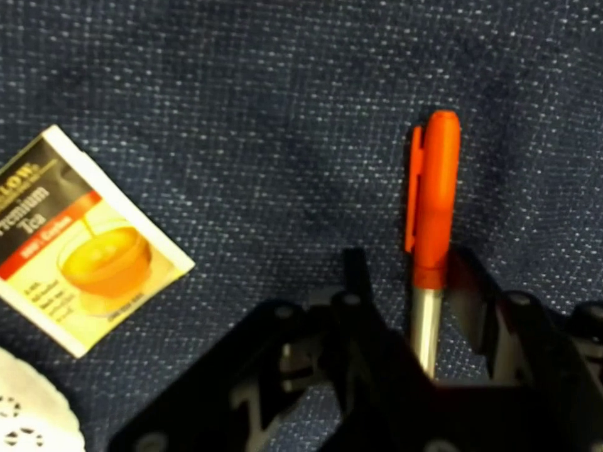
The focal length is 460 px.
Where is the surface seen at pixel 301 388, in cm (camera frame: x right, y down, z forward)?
(0.0, 4.3, 12.1)

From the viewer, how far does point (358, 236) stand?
16.7cm

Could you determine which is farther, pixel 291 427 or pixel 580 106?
pixel 291 427

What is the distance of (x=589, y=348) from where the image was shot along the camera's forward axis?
112 millimetres

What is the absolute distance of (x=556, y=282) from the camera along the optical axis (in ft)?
0.60

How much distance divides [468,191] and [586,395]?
96 mm

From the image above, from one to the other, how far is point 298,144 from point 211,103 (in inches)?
1.21

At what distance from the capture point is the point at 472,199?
16.7 cm

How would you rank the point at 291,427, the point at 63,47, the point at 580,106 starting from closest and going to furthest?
the point at 63,47 → the point at 580,106 → the point at 291,427

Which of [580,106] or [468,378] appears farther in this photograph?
[468,378]

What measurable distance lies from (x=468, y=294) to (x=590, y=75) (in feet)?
0.30

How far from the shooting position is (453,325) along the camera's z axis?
18.2 cm

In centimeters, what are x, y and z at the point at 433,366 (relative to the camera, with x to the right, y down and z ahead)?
(5.2, 5.5, 17.7)

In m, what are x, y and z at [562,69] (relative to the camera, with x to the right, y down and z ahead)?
(0.090, -0.054, 0.155)

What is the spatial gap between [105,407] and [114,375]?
0.01m

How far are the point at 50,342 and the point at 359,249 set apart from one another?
0.11m

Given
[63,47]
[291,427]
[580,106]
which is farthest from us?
[291,427]

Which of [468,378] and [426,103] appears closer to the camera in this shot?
[426,103]

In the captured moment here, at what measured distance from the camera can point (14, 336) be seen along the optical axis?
0.17 meters

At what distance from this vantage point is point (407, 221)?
6.47 inches

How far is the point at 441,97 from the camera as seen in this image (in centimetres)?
15.5

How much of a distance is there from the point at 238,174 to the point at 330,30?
5.5cm

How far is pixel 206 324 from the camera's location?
0.17 metres
